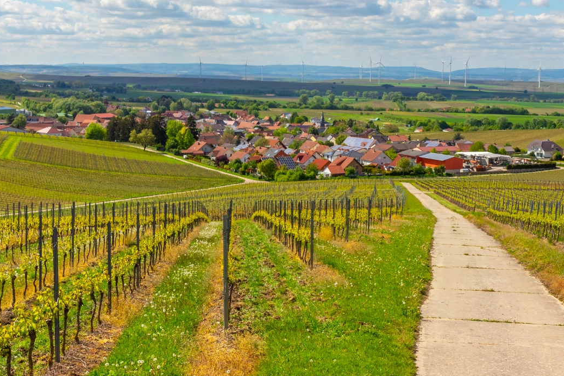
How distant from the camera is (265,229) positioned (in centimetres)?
3336

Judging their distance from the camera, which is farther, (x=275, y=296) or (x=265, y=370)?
(x=275, y=296)

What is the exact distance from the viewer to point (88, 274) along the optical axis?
1348 centimetres

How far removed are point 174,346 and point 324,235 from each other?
62.1 feet

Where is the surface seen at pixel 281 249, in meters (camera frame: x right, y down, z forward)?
(0.00, 2.49, 25.42)

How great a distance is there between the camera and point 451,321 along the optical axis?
14968 millimetres

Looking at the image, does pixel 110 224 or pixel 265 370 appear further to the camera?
pixel 110 224

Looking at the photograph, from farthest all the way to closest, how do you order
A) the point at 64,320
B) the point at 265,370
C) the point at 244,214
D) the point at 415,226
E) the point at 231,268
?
1. the point at 244,214
2. the point at 415,226
3. the point at 231,268
4. the point at 64,320
5. the point at 265,370

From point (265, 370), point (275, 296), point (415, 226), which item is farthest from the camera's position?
point (415, 226)

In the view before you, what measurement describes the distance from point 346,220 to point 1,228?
1662 centimetres

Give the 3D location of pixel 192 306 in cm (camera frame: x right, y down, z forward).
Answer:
(-215, 285, 1533)

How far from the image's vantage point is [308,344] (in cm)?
1208

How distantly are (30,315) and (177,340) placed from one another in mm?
3129

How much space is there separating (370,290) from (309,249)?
704 cm

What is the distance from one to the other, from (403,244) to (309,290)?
10.8m

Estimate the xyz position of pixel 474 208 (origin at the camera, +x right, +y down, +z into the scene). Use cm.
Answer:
(1531, 166, 4856)

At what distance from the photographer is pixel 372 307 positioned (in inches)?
593

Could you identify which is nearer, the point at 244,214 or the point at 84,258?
the point at 84,258

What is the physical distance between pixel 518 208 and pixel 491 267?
20387 mm

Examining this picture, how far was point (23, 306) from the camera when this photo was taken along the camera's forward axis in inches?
546

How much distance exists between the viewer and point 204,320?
558 inches

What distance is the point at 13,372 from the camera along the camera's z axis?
34.6 ft

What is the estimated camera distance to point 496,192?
194 ft
